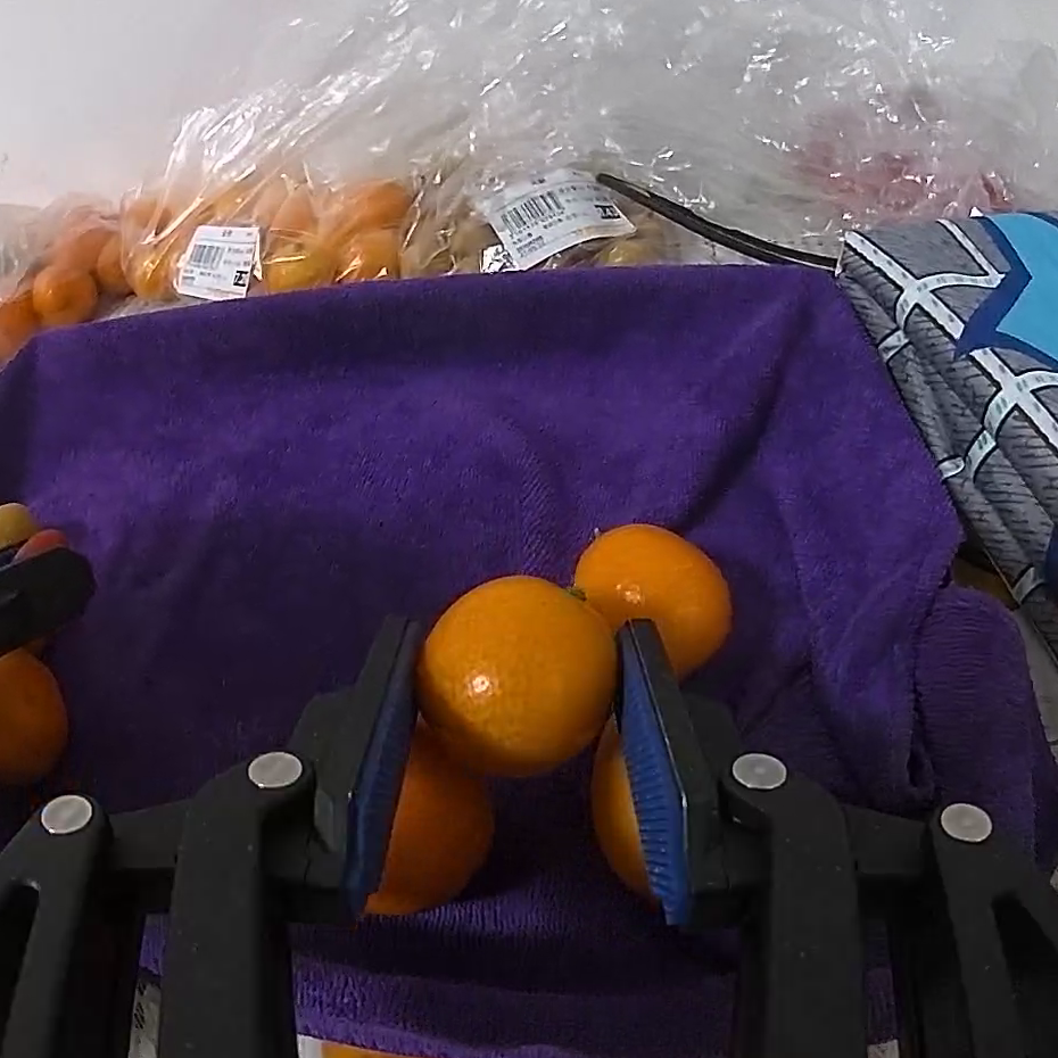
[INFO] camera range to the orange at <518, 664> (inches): 4.0
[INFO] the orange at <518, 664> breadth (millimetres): 31
